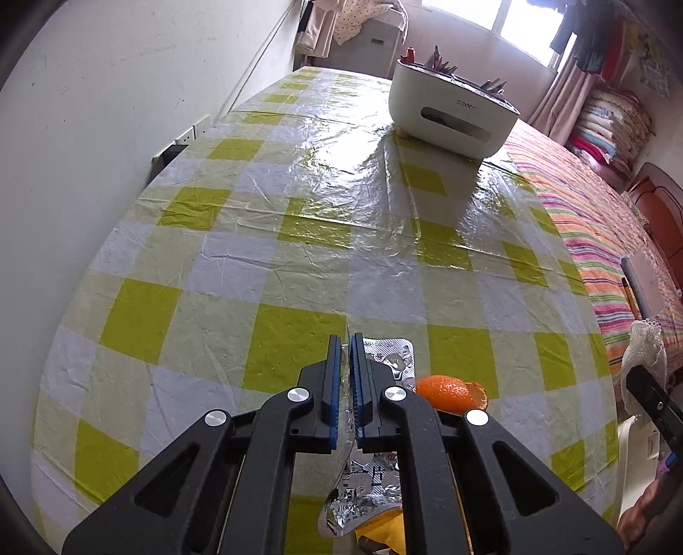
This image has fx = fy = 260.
distance from camera to the spot at pixel 424,425? Answer in centimeters.
6.3
depth check: the spot at pixel 231,278 vs the spot at pixel 179,322, which is farther
spot at pixel 231,278
Camera-to-spot at pixel 253,74 range? Answer in centimeters.
70.5
Report the depth value at the spot at pixel 215,227. Answer in centimeters.
19.2
In three-dimensional space, how far apart are the spot at pixel 179,322 and the spot at pixel 253,74? Answer in centimeters.
99.3
How much distance lies between the spot at pixel 459,209 and the spot at pixel 424,425, point to point? Answer in centimeters.
26.0
Report the depth value at the spot at pixel 357,363. Answer in centimeters.
10.0
